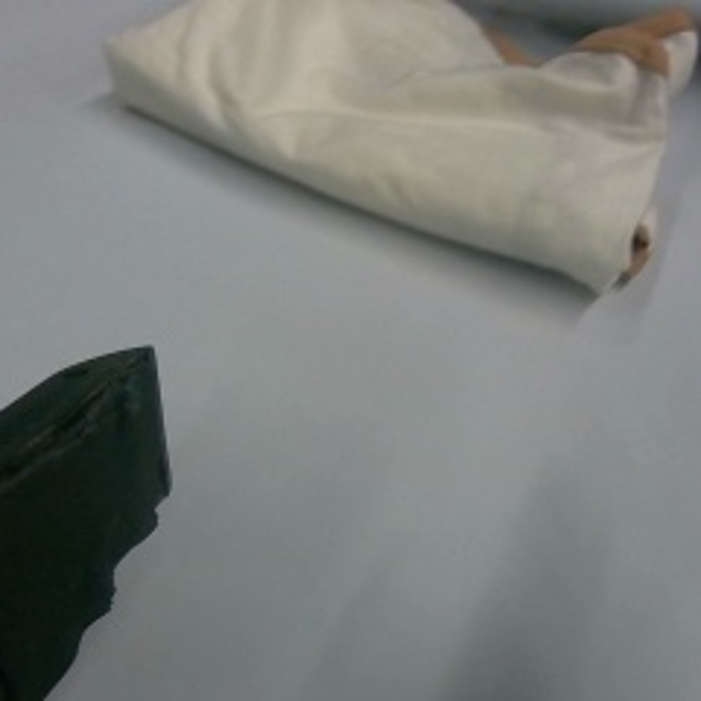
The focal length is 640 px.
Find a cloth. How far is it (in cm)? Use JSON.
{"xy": [360, 94], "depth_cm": 25.8}
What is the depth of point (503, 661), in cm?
13.5
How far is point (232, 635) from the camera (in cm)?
13.2
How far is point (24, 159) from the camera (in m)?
0.232
